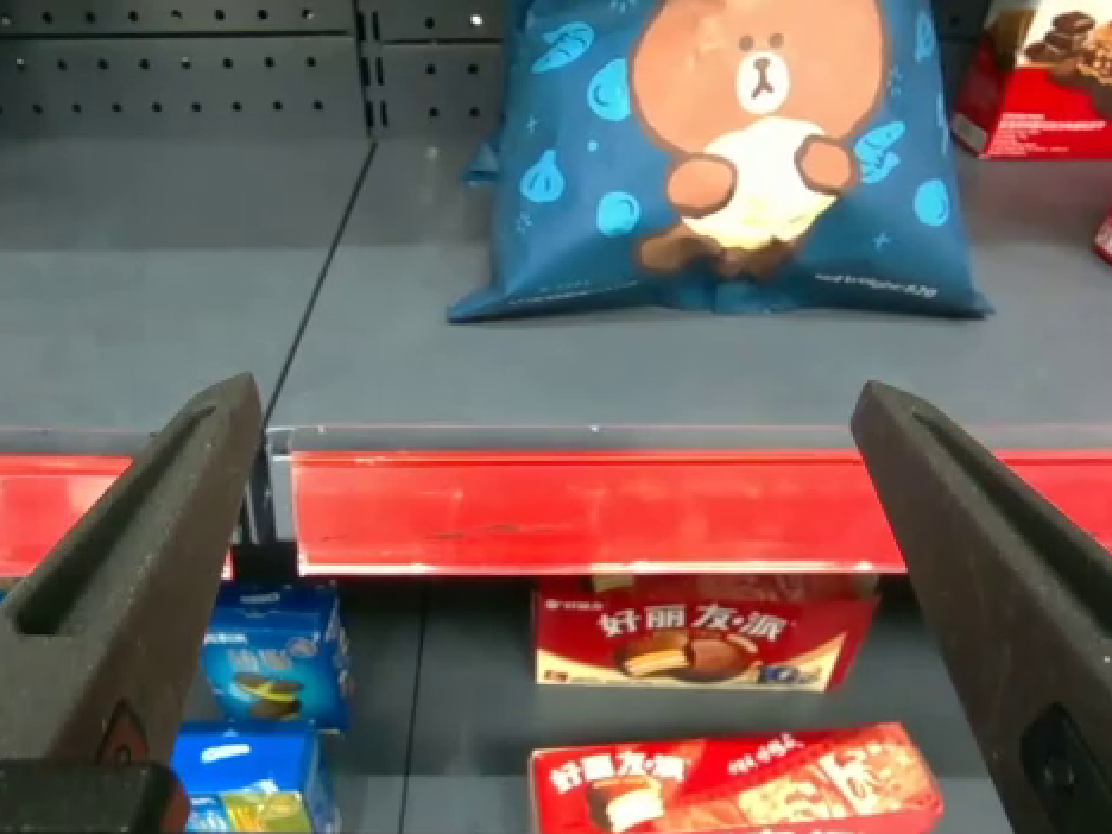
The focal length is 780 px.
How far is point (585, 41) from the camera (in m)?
0.289
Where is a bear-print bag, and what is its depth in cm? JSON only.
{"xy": [725, 181], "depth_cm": 28.7}
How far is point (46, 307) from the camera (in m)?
0.327
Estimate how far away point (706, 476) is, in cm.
25.6
